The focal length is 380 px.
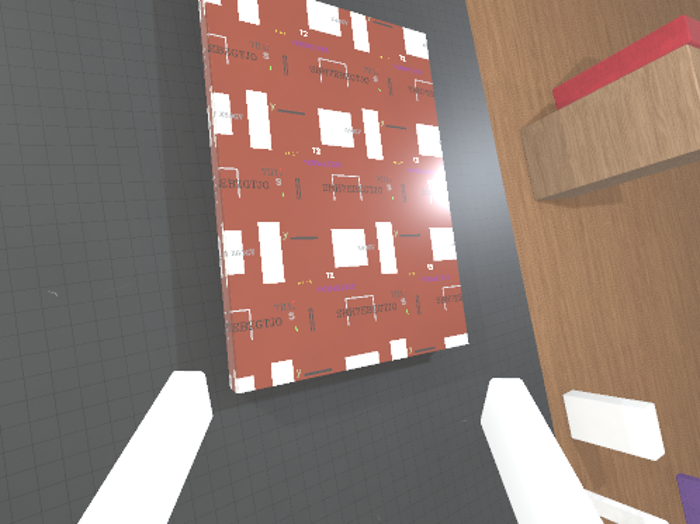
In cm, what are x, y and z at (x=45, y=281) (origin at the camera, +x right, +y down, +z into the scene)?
(-14.8, 1.0, 18.3)

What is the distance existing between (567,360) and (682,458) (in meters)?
1.067

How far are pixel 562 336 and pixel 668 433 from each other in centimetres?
96.2

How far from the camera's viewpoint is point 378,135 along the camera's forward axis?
0.266 metres

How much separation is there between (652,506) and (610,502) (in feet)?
2.653

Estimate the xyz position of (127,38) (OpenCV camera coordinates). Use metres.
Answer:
(-0.127, -0.127, 0.215)

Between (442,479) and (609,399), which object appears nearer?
(442,479)

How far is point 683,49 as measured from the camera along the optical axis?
1.193 meters

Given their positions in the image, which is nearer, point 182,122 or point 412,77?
point 182,122

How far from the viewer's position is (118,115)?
0.208 metres

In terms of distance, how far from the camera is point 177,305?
20.8 centimetres

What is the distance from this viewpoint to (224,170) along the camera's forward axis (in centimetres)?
21.1

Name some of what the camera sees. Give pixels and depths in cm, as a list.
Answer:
- book (325, 190): 24.0 cm

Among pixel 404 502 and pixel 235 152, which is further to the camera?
pixel 404 502

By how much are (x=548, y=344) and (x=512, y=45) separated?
1.388 m

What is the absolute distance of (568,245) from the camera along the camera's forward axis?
1.776 meters

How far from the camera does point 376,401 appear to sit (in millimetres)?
258

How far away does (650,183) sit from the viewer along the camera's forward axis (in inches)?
88.13
